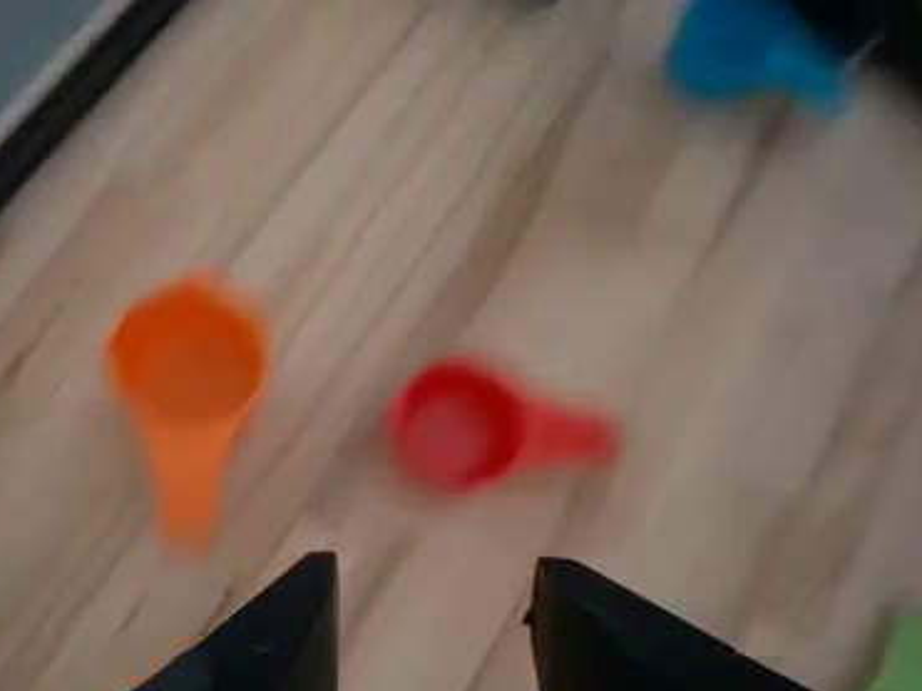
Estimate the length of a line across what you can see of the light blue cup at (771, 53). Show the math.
Actual size ~ 12.9 cm
Opposite edges: (670, 45), (838, 59)
Size in the image = sqrt((838 - 670)**2 + (59 - 45)**2) = 169 px
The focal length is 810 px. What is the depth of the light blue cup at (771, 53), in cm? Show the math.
Depth = focal length * actual size / size in the image = 810 * 12.9 / 169 = 61.8 cm
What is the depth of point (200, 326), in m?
0.458
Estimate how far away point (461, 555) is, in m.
0.484
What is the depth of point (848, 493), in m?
0.541
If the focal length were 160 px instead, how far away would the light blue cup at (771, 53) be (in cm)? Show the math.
Depth = focal length * actual size / size in the image = 160 * 12.9 / 169 = 12.2 cm
